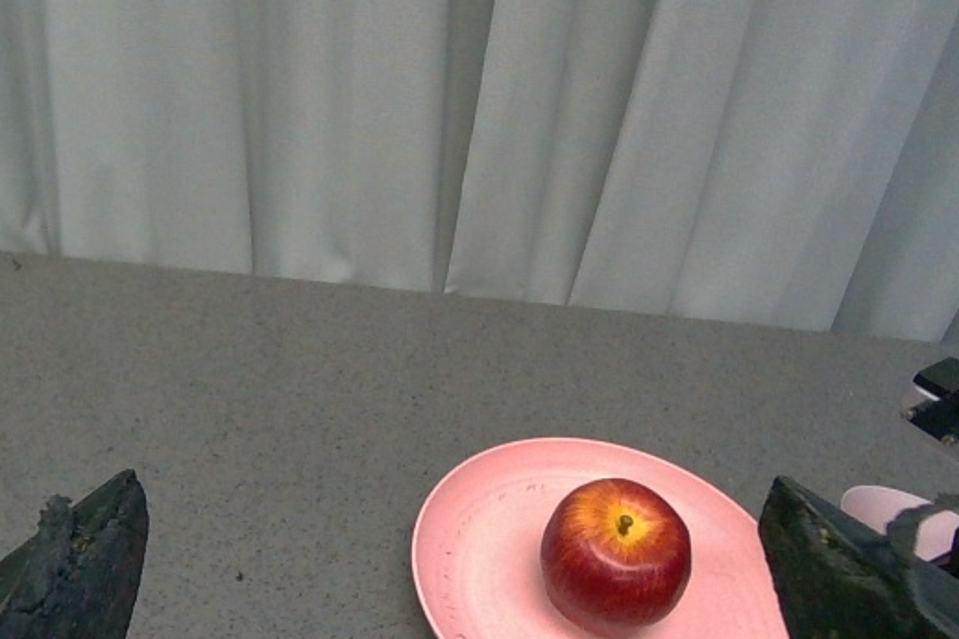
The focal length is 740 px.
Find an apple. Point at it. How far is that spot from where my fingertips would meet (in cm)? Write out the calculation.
Where the fingertips would meet: pixel (454, 497), depth ≈ 10.2 cm
Apple: pixel (616, 547), depth ≈ 38.1 cm
Forward = object depth - fingertip depth = 38.1 - 10.2 = 27.9 cm
Right of the fingertips ≈ 11.2 cm
Down from the fingertips ≈ 7.7 cm
Total distance = √(forward² + right² + down²) = √(27.9² + 11.2² + 7.7²) = 31.0 cm
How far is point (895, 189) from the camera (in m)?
0.680
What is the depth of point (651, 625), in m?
0.419
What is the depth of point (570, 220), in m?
0.706
